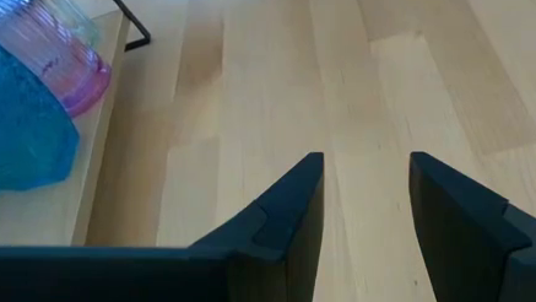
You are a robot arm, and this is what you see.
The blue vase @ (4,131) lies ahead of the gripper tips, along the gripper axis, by 12cm.
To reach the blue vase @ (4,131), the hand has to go left.
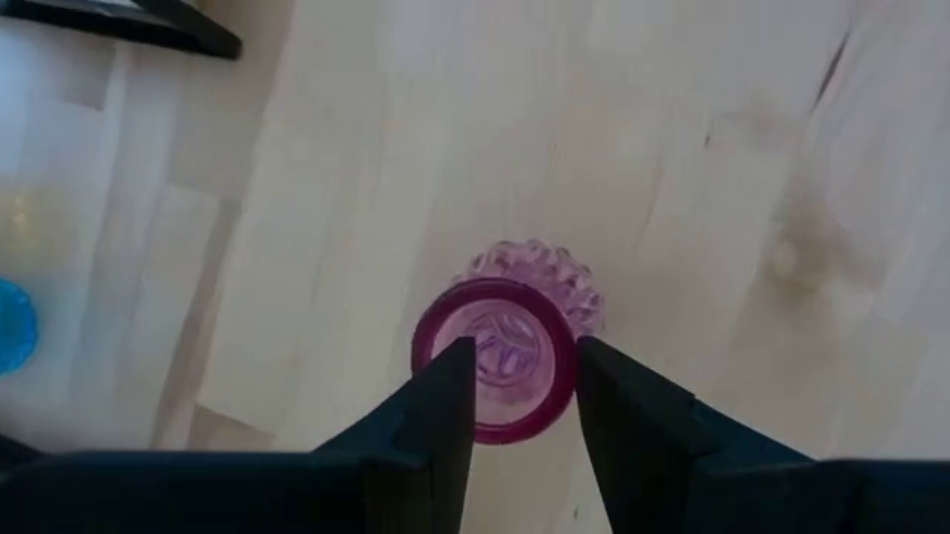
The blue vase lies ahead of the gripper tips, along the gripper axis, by 14cm.
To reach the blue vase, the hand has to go left.
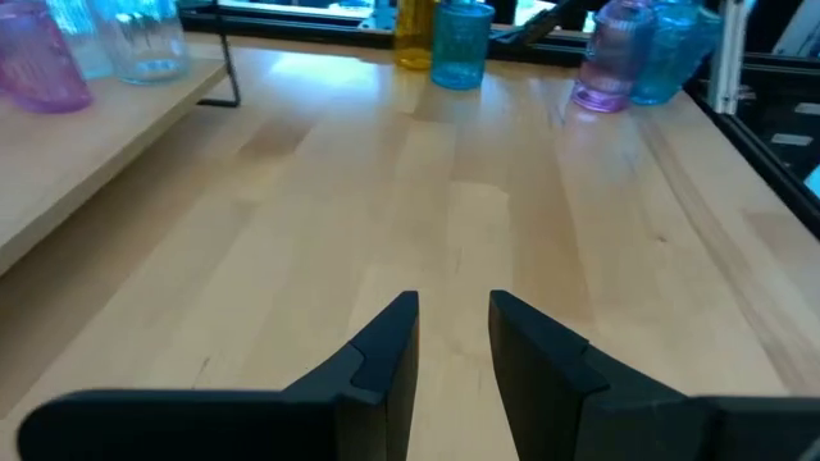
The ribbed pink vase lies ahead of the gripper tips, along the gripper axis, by 21cm.
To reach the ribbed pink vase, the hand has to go left.
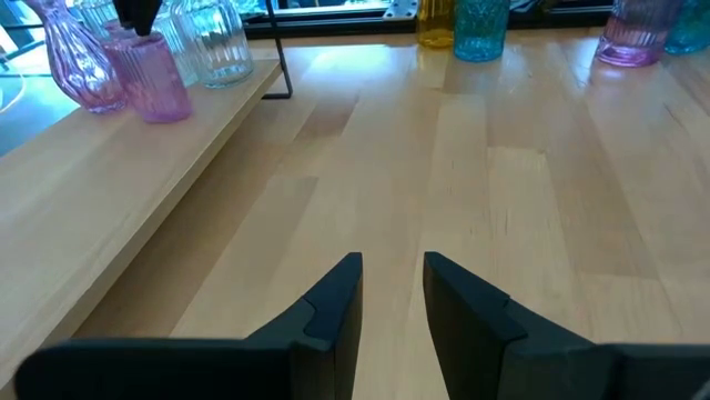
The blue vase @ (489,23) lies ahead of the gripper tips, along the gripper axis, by 38cm.
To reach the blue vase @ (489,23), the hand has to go right.
